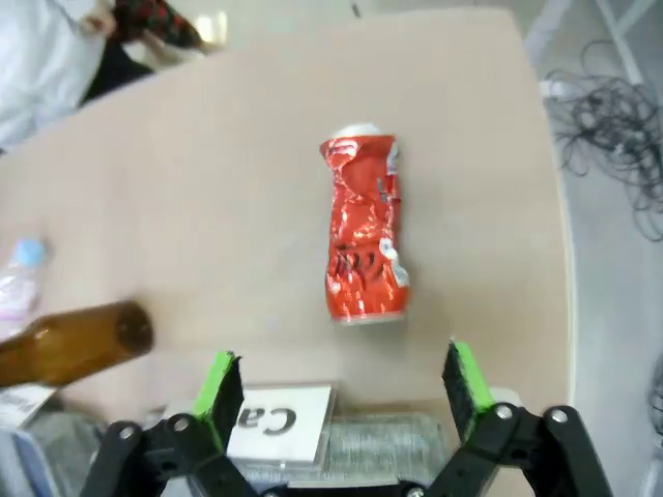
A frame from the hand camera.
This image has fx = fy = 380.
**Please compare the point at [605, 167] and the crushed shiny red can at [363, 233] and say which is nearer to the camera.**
The crushed shiny red can at [363, 233].

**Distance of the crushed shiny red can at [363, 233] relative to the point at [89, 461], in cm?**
35.0 cm.

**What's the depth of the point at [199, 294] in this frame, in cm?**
30.4 cm.

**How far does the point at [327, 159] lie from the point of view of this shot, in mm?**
234 mm.

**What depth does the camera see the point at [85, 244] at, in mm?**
330 mm.

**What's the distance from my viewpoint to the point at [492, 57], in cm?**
25.9 cm.

